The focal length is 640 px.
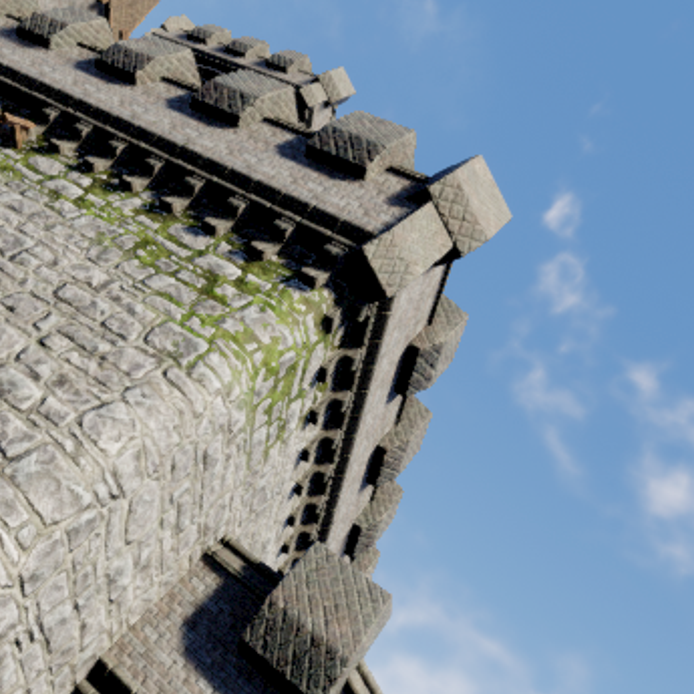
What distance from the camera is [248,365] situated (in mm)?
8512

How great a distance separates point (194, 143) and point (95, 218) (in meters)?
2.70

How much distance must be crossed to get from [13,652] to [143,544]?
1.87 m

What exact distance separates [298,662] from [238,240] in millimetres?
6210

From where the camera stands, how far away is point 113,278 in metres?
8.97

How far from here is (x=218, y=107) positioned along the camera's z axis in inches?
496

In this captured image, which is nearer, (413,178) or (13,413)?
(13,413)

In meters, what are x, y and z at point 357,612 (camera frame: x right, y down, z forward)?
(0.07, 3.63, 9.22)

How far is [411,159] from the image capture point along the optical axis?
1303 centimetres

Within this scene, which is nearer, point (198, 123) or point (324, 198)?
point (324, 198)

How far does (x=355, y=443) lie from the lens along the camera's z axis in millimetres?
12880

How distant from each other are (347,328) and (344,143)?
3.67 m

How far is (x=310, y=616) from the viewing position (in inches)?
355

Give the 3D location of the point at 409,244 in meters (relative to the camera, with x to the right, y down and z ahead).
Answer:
(0.93, -1.67, 10.37)

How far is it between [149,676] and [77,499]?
11.4 feet

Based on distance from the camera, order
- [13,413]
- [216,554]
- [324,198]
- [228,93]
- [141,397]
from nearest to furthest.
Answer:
[13,413] < [141,397] < [216,554] < [324,198] < [228,93]

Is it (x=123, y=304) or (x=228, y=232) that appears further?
(x=228, y=232)

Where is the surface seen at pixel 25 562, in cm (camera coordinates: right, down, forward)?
(-319, 211, 613)

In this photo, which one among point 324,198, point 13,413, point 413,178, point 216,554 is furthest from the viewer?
point 413,178

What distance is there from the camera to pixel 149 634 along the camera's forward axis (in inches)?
353

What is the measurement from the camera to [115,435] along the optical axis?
701 centimetres

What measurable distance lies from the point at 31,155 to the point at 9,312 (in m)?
4.81

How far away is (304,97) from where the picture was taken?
2783 cm
